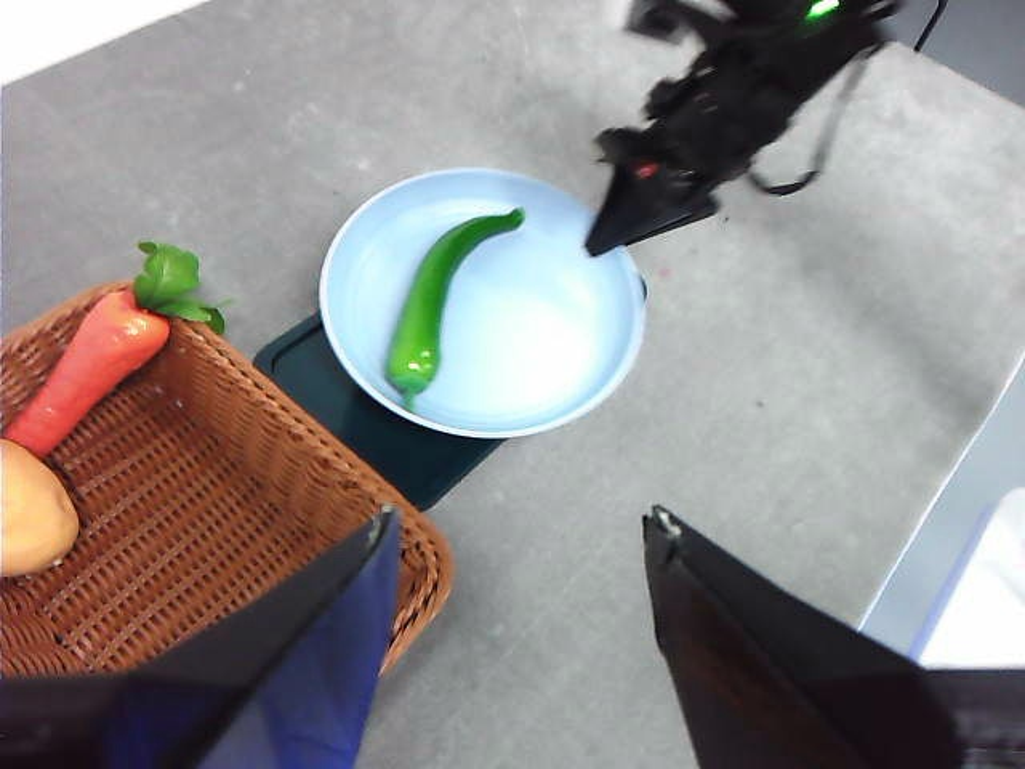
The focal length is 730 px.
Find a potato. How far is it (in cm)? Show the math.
Location: (29, 510)
Edge pixels: (40, 462), (40, 571)
Size in the image = 571 - 462 = 109 px
Actual size ≈ 5.6 cm
Distance from the camera = focal length × actual size / size in the image = 730 × 5.6 / 109 = 37.5 cm
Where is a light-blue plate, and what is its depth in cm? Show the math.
Location: (553, 343)
Edge pixels: (319, 303), (644, 303)
Size in the image = 644 - 319 = 325 px
Actual size ≈ 21.9 cm
Distance from the camera = focal length × actual size / size in the image = 730 × 21.9 / 325 = 49.2 cm
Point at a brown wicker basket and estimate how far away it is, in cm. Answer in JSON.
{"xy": [194, 531], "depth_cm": 41.9}
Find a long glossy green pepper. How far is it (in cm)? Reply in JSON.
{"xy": [434, 303], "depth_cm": 49.2}
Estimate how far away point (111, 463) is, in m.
0.438
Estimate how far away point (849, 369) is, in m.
0.547
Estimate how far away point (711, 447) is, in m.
0.498
